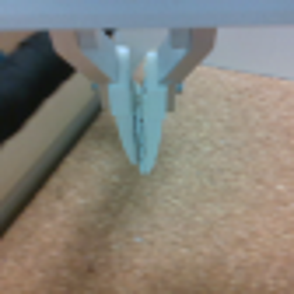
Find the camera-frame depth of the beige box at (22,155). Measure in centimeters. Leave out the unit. 32.7
